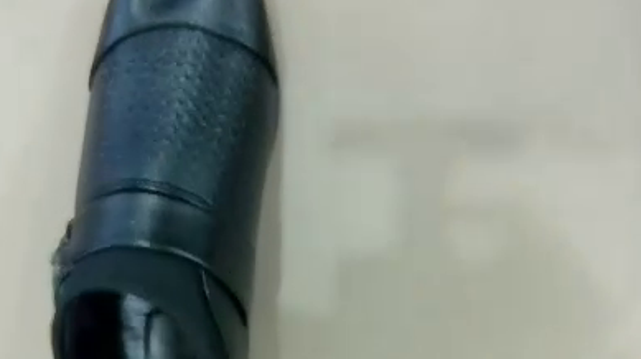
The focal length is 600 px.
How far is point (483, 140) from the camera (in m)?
0.251
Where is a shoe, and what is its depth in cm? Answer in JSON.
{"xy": [154, 259], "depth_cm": 19.7}
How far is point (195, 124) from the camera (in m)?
0.216
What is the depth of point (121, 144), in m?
0.215
